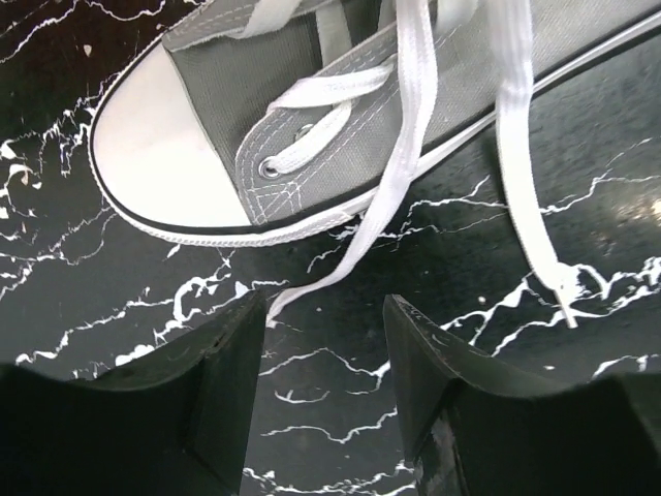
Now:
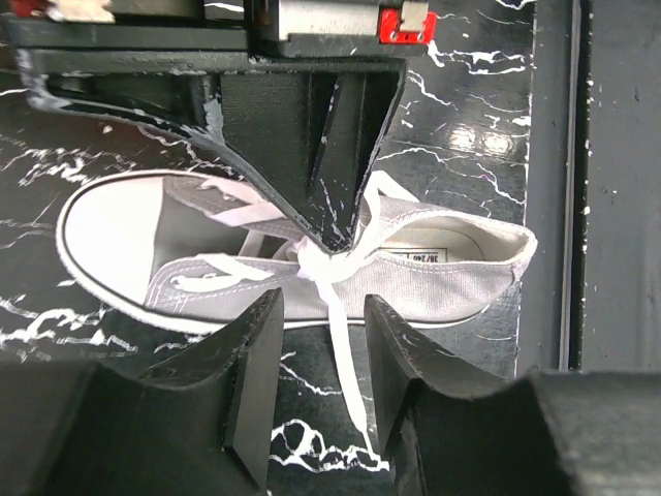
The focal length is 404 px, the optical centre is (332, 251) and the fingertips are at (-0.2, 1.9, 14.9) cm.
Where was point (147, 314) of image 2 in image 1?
[265, 234]
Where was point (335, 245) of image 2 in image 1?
out of view
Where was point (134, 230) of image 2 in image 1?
[174, 135]
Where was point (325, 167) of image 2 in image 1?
out of view
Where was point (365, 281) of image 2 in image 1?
out of view
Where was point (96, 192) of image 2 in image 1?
[103, 124]
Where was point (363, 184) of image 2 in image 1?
out of view
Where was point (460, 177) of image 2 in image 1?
out of view
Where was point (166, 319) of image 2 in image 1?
[292, 227]
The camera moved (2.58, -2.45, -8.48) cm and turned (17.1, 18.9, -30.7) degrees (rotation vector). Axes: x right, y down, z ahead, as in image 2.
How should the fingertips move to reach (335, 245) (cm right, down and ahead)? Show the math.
Match in image 1: out of view, so can't triangulate
Estimated depth ≈ 16.7 cm
Right of the camera = (x - centre x) × depth / focal length = (335 - 332) × 16.7 / 404 = 0.1 cm
Down from the camera = (y - centre y) × depth / focal length = (245 - 251) × 16.7 / 404 = -0.2 cm
From the fingertips = (right, down, depth) - fingertips = (0.1, -0.2, 16.7) - (-0.2, 1.9, 14.9) = (0.3, -2.1, 1.8) cm
If I closed now, would that point be between the fingertips? no
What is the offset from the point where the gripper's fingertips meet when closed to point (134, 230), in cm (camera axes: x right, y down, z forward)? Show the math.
Match in image 1: (174, 135)
Lens distortion: small
With the camera's turn undone = (174, 135) rotated by (-17.1, -18.9, 30.7) degrees = (82, 138)
Parallax in y = 138 - 230 = -92 px
Pixels from centre = 138 - 251 = -113 px
Depth = (focal length × move down - pixels from centre × move ahead) / parallax = (404 × (-2.45) - (-113) × (-8.48)) / (-92) = (-989.8 - 958.24) / (-92) = -1948.04 / (-92) = 21.2 cm
Right of the camera = (x - centre x) × depth / focal length = (134 - 332) × 21.2 / 404 = -10.4 cm
Down from the camera = (y - centre y) × depth / focal length = (230 - 251) × 21.2 / 404 = -1.1 cm
From the fingertips = (right, down, depth) - fingertips = (-10.4, -1.1, 21.2) - (-0.2, 1.9, 14.9) = (-10.2, -3.0, 6.3) cm
If I closed now, would that point be between the fingertips? no
